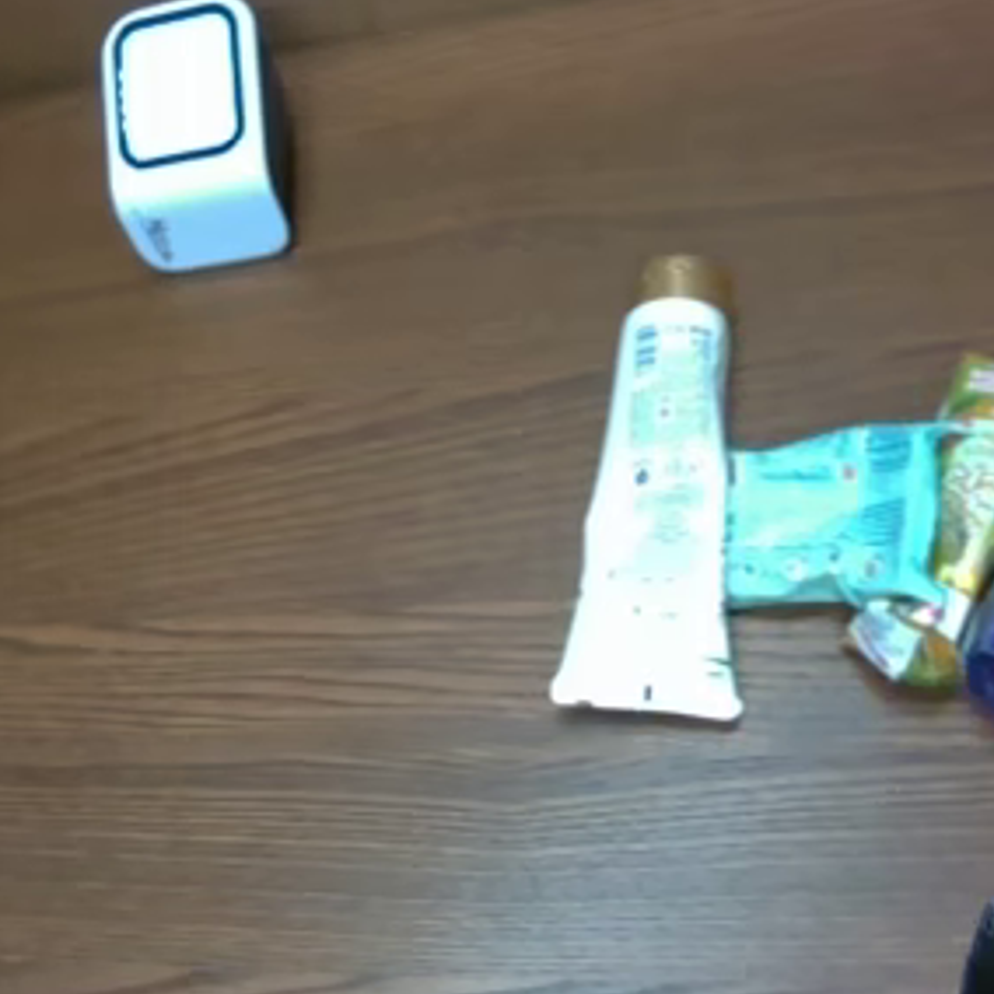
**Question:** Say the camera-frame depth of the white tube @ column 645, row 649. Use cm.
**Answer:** The white tube @ column 645, row 649 sits about 47 centimetres away.

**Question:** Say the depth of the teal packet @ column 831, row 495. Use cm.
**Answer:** The teal packet @ column 831, row 495 sits about 47 centimetres away.

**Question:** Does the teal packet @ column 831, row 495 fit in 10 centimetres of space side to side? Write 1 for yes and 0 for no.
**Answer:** 1

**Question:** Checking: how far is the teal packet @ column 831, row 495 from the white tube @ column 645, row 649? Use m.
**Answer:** Straight line: 0.10 metres.

